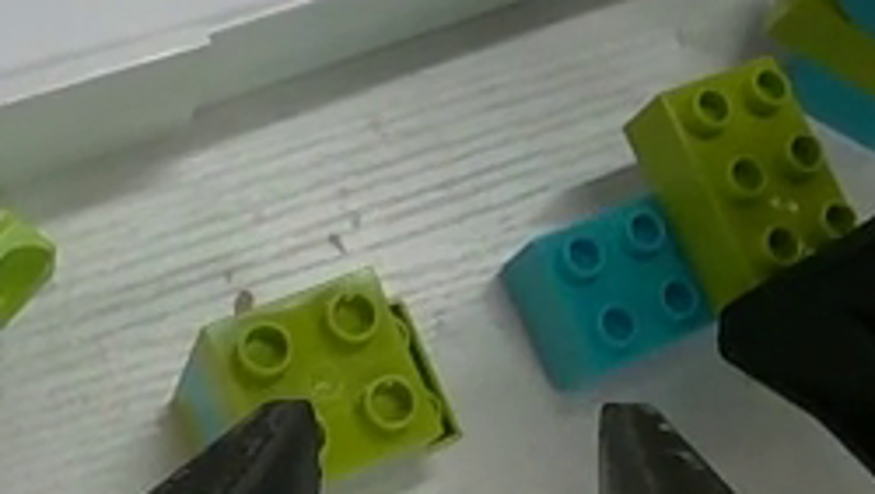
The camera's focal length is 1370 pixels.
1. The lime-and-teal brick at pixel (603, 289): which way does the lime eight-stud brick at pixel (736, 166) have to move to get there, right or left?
Left.
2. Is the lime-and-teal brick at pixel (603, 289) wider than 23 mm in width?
Yep.
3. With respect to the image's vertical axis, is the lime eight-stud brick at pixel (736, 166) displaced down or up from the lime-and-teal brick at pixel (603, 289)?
Up.
